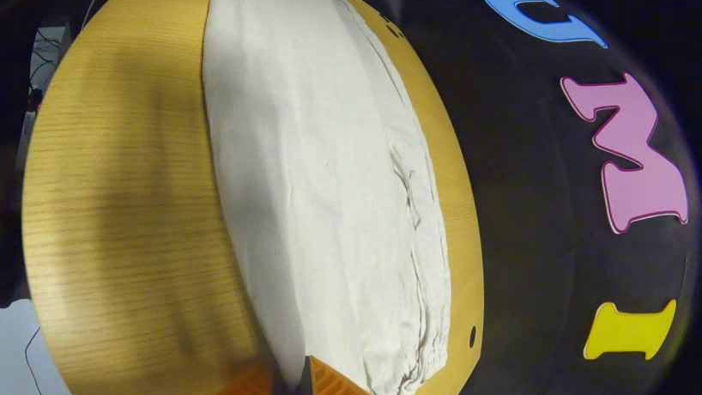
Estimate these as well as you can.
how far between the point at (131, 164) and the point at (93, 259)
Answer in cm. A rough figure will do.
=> The distance is about 6 centimetres.
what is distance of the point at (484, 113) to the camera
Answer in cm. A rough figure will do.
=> I'd say 65 centimetres.
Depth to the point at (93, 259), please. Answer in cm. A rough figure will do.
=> The camera is 8 centimetres from the point at (93, 259).
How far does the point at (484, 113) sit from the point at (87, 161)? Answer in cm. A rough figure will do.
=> Best guess: 78 centimetres.
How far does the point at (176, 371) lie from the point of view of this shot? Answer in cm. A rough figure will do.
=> Roughly 9 centimetres from the viewpoint.
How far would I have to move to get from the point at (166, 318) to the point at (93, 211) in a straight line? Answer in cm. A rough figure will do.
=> Estimated: 7 centimetres.
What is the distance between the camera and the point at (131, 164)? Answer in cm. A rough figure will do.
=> About 10 centimetres.
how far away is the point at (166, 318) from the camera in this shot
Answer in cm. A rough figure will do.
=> That's 9 centimetres.
